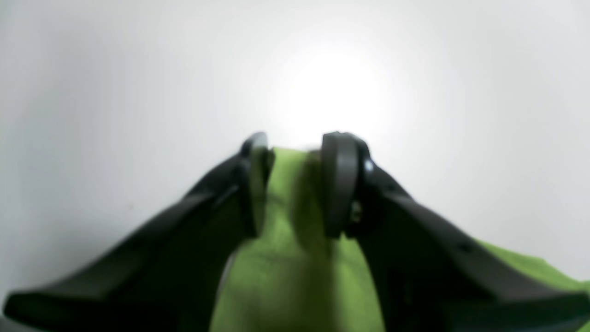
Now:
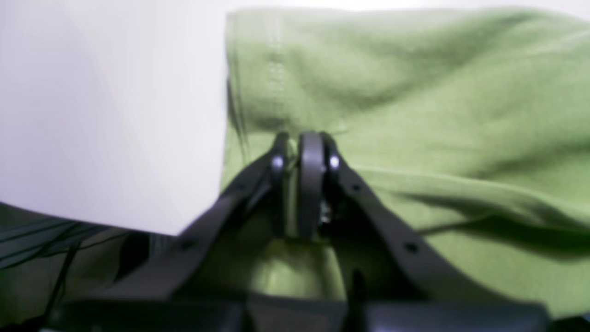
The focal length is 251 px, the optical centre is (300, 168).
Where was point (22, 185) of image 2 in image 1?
out of view
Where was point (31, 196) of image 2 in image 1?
out of view
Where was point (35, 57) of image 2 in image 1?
out of view
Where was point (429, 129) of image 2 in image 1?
out of view
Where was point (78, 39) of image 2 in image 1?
out of view
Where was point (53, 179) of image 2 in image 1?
out of view
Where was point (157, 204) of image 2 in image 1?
out of view
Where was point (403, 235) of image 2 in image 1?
on the gripper
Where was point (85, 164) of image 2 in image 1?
out of view
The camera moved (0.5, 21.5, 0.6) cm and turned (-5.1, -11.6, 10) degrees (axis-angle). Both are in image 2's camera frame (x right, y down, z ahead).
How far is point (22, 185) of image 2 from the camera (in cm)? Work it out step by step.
Match in image 1: out of view, so can't triangulate
Depth ≈ 13.5 cm
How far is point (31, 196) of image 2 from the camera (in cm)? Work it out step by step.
Match in image 1: out of view, so can't triangulate
Depth ≈ 13.5 cm
